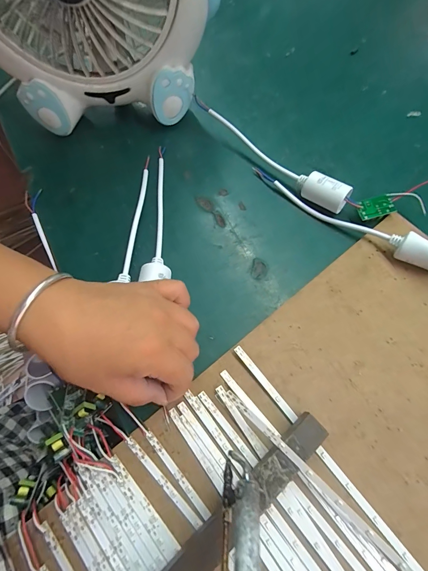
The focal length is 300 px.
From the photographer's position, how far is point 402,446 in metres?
0.229

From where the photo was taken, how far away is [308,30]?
431 millimetres

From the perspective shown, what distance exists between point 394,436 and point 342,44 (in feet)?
1.617

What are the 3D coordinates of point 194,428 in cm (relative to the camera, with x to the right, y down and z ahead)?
(-1.5, 11.2, 23.4)

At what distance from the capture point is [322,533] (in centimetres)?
20.9

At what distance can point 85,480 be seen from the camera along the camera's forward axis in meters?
0.223

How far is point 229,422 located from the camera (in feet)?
0.776

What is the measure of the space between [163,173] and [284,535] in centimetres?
34.0

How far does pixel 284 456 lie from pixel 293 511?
0.041m

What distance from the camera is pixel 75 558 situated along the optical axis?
0.675ft

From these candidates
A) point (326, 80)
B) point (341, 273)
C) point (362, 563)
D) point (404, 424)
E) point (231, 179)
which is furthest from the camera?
point (326, 80)

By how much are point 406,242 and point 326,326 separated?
104 mm

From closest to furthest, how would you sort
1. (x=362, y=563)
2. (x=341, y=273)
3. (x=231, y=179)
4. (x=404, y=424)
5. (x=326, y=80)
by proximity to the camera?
1. (x=362, y=563)
2. (x=404, y=424)
3. (x=341, y=273)
4. (x=231, y=179)
5. (x=326, y=80)

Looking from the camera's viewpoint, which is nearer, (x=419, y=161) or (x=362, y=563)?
(x=362, y=563)

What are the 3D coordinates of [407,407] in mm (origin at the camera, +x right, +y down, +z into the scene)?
(154, 97, 239)

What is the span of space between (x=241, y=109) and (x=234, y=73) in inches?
2.73

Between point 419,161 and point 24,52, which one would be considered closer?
point 24,52

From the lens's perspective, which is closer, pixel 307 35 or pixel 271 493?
pixel 271 493

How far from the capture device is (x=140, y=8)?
273 millimetres

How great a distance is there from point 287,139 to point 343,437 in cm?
31.5

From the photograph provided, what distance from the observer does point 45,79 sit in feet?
1.040

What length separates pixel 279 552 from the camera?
0.671 feet

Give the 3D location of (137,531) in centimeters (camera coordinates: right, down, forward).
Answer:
(-5.4, 17.2, 21.1)
